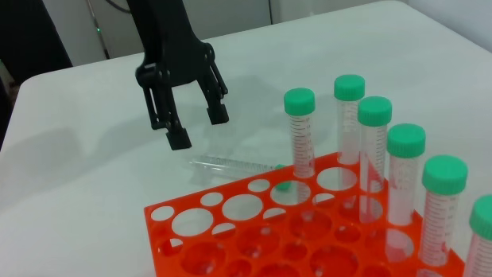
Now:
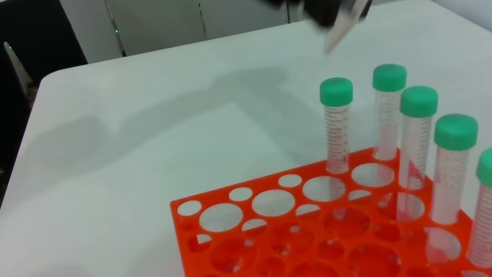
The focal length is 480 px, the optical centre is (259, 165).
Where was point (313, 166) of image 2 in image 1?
[281, 171]
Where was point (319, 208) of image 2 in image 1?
[285, 211]
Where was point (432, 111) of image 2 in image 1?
[386, 120]
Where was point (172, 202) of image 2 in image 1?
[145, 208]
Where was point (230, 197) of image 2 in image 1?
[202, 202]
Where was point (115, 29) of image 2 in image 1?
[97, 28]
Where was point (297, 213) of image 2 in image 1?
[265, 217]
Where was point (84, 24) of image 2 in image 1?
[66, 23]
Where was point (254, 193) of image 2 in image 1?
[225, 198]
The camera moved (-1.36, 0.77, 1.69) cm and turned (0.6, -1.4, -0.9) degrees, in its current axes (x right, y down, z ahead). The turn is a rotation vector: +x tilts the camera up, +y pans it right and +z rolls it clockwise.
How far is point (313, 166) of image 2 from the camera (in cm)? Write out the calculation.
Same point in image 1: (281, 171)
Lens distortion: small
Without the rotation = (281, 171) rotated by (-0.6, 1.4, 0.9) degrees = (293, 176)
Parallax in x = 293 − 313 = -20 px
Pixels from centre = 293 − 259 = 34 px
Depth = (focal length × move right − pixels from centre × move ahead) ÷ parallax = (480 × (-1.36) − 34 × 1.69) ÷ (-20) = (-652.8 − 57.46) ÷ (-20) = -710.26 ÷ (-20) = 35.5 cm
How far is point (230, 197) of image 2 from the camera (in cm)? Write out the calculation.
Same point in image 1: (202, 202)
Lens distortion: small
Without the rotation = (202, 202) rotated by (-0.6, 1.4, 0.9) degrees = (213, 206)
Parallax in x = 213 − 230 = -17 px
Pixels from centre = 213 − 259 = -46 px
Depth = (focal length × move right − pixels from centre × move ahead) ÷ parallax = (480 × (-1.36) − (-46) × 1.69) ÷ (-17) = (-652.8 − (-77.74)) ÷ (-17) = -575.06 ÷ (-17) = 33.8 cm
